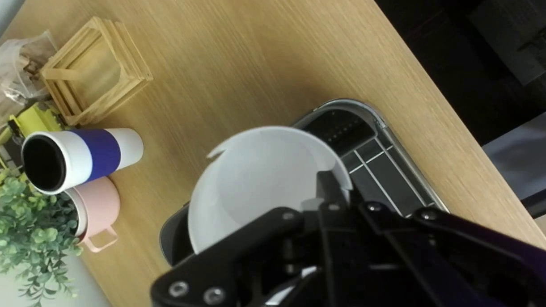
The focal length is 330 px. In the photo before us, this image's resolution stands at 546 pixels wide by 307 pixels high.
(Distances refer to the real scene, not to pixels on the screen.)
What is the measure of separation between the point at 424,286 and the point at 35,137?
0.527 meters

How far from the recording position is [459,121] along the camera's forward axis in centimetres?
41.8

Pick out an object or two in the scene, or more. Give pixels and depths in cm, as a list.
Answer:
- open mug (264, 170): 19.9 cm

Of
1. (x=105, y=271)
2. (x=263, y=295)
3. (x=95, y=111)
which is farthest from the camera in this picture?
(x=105, y=271)

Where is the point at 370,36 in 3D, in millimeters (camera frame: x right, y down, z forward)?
(128, -154, 431)

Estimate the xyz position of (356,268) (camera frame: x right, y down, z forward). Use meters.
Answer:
(0.022, 0.030, 0.086)

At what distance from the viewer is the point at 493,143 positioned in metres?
1.058

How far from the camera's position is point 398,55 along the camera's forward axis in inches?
16.72

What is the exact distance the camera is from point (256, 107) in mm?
504

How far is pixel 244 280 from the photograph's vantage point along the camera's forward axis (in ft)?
0.321

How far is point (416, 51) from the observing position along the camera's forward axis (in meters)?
1.142

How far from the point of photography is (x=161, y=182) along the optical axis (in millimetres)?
589

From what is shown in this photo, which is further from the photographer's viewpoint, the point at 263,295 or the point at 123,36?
the point at 123,36

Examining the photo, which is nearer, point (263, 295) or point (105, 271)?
point (263, 295)

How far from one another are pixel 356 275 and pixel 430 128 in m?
0.399

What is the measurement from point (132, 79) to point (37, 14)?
273mm

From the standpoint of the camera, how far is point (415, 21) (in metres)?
1.125

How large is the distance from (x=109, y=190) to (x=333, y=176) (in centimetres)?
55.0
